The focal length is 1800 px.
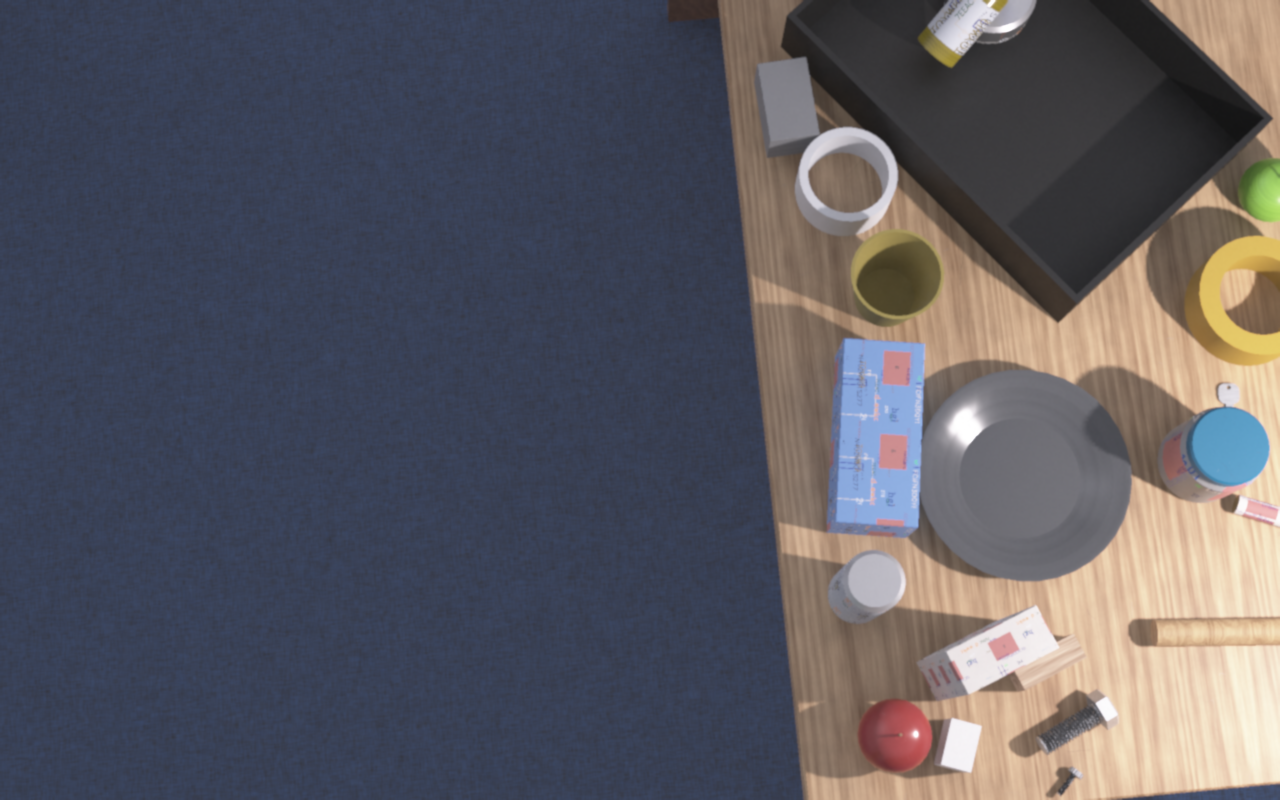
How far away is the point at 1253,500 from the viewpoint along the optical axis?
1652 millimetres

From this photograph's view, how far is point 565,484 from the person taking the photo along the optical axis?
245.1cm

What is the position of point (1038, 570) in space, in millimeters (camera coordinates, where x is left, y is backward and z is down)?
(-362, -1635, 155)

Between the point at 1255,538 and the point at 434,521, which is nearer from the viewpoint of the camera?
the point at 1255,538

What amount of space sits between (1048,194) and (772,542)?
0.84 meters

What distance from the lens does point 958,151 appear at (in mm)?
1733

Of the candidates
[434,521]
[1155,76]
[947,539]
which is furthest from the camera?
[434,521]

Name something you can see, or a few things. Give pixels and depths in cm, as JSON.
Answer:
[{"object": "can", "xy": [866, 587], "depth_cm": 151.9}, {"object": "block", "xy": [957, 745], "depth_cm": 158.4}]

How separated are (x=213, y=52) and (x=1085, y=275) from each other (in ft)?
4.60

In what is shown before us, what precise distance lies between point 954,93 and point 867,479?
1.347 feet

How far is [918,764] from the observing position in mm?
1585

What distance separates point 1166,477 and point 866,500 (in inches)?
11.47

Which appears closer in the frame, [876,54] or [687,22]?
[876,54]

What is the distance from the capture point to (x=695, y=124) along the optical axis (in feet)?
8.38

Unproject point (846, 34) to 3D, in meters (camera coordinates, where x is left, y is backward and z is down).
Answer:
(-0.202, -1.757, -0.357)

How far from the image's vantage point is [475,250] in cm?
251.6

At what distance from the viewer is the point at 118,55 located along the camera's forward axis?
257.4 cm

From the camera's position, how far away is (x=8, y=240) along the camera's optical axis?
2519mm
